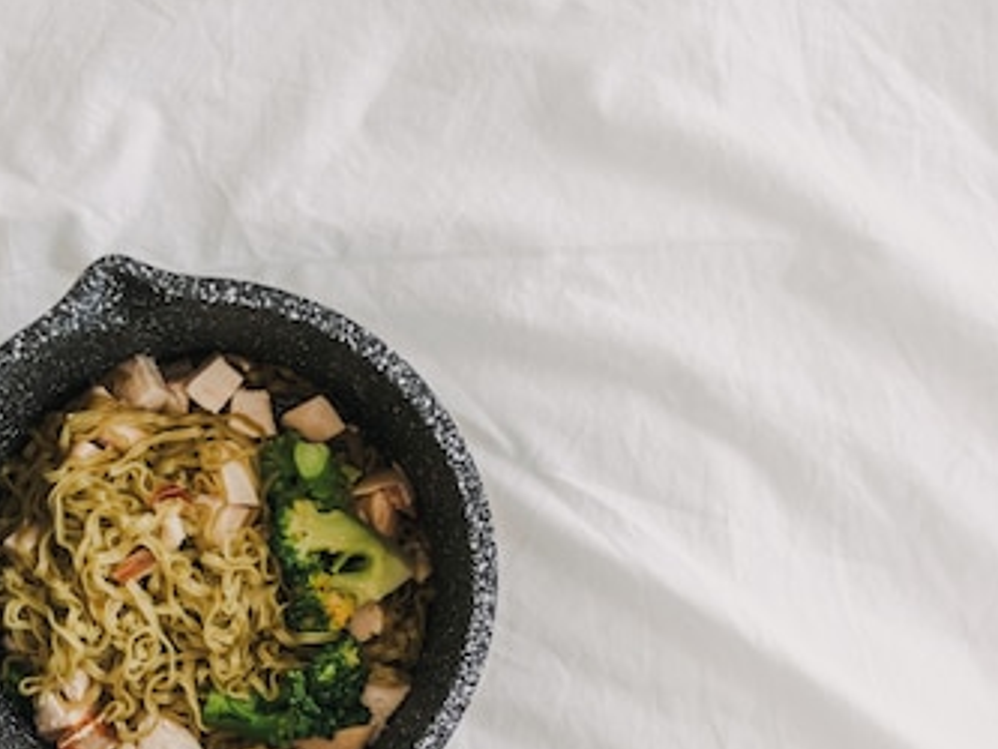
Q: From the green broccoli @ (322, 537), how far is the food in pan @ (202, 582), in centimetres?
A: 4.0 cm.
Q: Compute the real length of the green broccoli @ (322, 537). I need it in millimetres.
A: 59 mm.
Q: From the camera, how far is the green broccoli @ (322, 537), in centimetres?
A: 82.6 cm.
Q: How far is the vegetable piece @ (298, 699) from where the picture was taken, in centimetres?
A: 83.1 cm.
